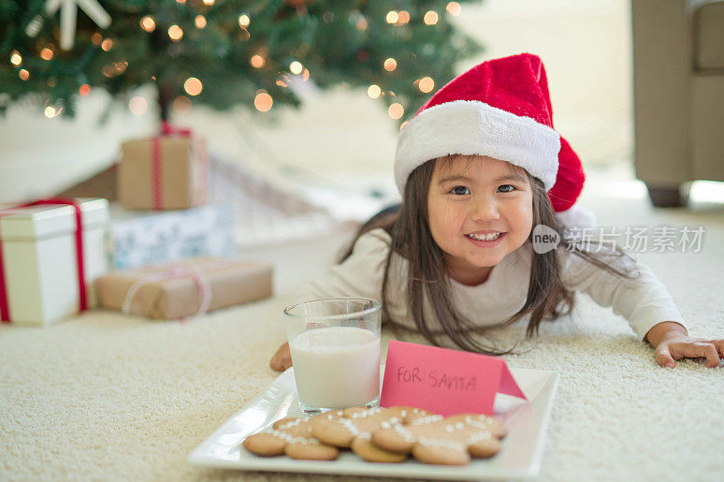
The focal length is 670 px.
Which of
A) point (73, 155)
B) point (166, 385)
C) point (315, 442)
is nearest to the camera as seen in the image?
point (315, 442)

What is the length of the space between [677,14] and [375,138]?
6.08ft

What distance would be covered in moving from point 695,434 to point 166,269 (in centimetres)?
97

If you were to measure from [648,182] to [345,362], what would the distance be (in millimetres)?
1359

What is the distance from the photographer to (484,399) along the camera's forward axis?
65cm

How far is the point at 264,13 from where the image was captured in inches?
60.8

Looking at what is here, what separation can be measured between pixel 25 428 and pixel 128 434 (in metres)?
0.13

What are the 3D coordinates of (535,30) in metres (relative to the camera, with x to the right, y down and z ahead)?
(0.78, -0.94, 2.99)

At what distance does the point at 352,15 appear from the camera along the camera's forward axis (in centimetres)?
161

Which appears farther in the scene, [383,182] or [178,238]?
[383,182]

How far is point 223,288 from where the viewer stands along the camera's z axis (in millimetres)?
1230

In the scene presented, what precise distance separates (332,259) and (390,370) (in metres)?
0.86

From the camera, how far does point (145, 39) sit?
1487 mm

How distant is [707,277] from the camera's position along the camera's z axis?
1183mm

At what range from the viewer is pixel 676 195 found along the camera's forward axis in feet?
5.85

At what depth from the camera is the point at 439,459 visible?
1.79 ft

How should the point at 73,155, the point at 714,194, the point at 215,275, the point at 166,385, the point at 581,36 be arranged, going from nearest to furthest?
the point at 166,385, the point at 215,275, the point at 714,194, the point at 73,155, the point at 581,36

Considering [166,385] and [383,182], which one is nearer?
[166,385]

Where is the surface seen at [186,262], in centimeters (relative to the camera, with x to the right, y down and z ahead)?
(-35, 4, 135)

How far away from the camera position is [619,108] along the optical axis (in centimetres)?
300

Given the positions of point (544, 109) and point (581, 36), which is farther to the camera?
point (581, 36)

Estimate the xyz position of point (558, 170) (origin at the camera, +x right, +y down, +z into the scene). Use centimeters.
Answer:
(29, -10, 98)

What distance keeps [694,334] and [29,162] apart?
204cm
